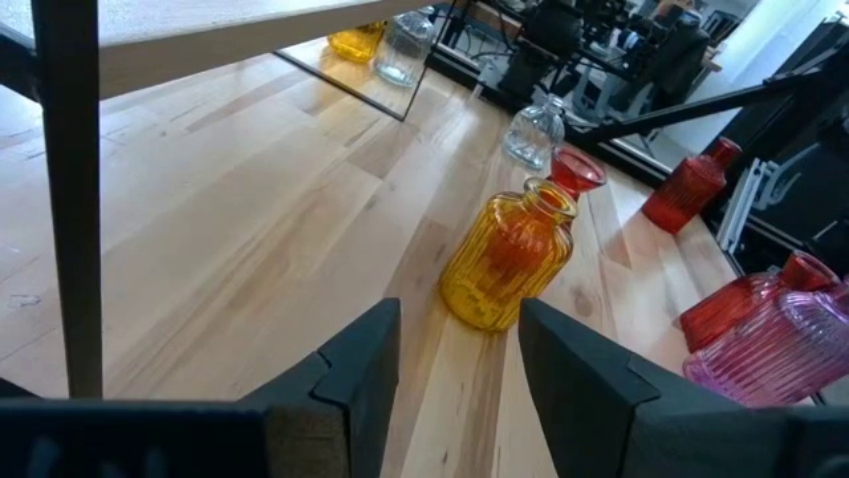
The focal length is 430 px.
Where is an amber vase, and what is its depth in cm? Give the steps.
Location: (511, 256)
Edges: (463, 320), (558, 187)
Size in pixels = √((558 - 463)² + (320 - 187)²) = 163 px
Physical size ≈ 10.1 cm
Depth = focal length · physical size / size in pixels = 430 · 10.1 / 163 = 26.6 cm
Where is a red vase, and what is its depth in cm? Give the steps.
Location: (694, 183)
Edges: (677, 168), (710, 199)
Size in pixels = √((710 - 677)² + (199 - 168)²) = 45 px
Physical size ≈ 5.6 cm
Depth = focal length · physical size / size in pixels = 430 · 5.6 / 45 = 53.5 cm
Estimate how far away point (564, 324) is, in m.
0.087
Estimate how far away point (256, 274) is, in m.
0.242
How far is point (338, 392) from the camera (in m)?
0.061
